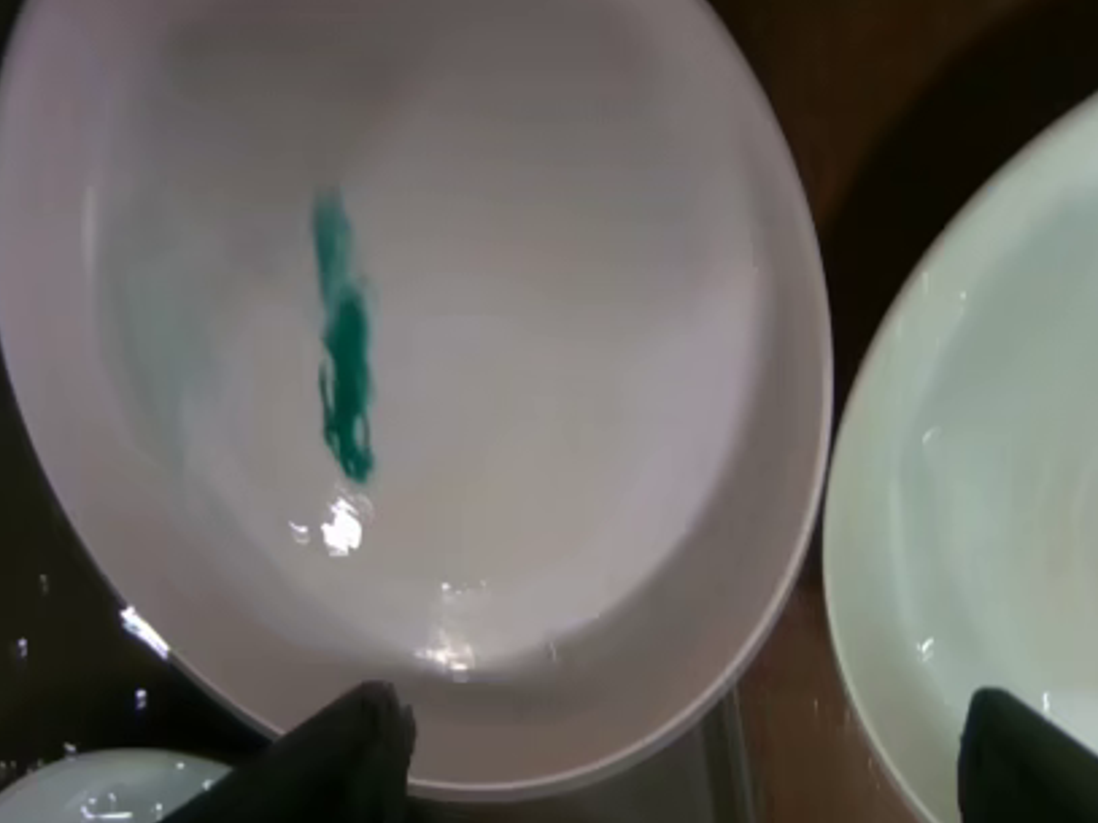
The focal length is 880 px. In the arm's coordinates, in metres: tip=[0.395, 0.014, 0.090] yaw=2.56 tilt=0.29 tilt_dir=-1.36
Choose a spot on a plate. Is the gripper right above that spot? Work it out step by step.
Plate: pixel (406, 273)
Where the gripper would land: (765, 490)
Error right in the image ≈ -0.084 m
Error up in the image ≈ 0.040 m
Image right, in the arm's axes = (cos(yaw), sin(yaw)) = (cos(2.56), sin(2.56)) = (-0.836, 0.549)
Image up, in the arm's axes = (-sin(yaw), cos(yaw)) = (-0.549, -0.836)
Move = error right · image right + error up · image up = -0.084 · (-0.836, 0.549) + 0.040 · (-0.549, -0.836) = (0.048, -0.080) m
New position = tip + move = (0.395, 0.014) + (0.048, -0.080) = (0.443, -0.066) m
Length of the move = √(0.048² + (-0.080)²) = 0.093 m
Lined up (within 0.02 m)? 0.093 ≥ 0.02, so no
